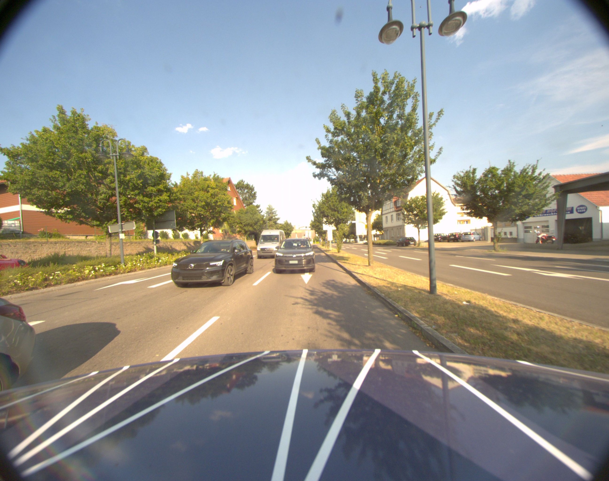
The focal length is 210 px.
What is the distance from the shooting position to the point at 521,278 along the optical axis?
25.3 feet

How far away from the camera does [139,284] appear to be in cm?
892

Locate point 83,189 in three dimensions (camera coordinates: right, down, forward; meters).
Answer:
(-11.49, -2.74, 11.08)

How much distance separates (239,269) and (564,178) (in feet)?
121

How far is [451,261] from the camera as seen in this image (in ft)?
43.4

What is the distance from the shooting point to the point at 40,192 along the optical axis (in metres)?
10.8

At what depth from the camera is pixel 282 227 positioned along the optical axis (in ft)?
184

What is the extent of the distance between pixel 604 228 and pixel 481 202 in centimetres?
1551

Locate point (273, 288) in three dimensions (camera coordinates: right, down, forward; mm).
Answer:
(-1110, 1571, 7290)

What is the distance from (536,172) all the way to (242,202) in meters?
44.3

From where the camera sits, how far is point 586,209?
21.9 metres

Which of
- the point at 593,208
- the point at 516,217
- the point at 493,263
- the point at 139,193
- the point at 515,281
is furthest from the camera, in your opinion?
the point at 593,208

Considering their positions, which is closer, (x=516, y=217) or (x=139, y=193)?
(x=139, y=193)

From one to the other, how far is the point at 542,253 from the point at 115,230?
27221mm

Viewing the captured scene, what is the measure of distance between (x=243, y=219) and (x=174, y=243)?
30.4ft

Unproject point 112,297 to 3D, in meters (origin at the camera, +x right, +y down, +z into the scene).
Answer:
(-6.15, 1.74, 6.82)

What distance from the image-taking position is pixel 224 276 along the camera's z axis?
23.2 feet

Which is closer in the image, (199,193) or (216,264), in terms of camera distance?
(216,264)

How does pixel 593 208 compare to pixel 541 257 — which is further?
pixel 593 208

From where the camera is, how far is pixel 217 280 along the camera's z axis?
6771mm

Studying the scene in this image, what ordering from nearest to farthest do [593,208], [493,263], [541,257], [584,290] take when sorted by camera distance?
[584,290]
[493,263]
[541,257]
[593,208]

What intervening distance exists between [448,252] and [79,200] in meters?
26.5

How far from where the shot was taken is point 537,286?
6.52 meters
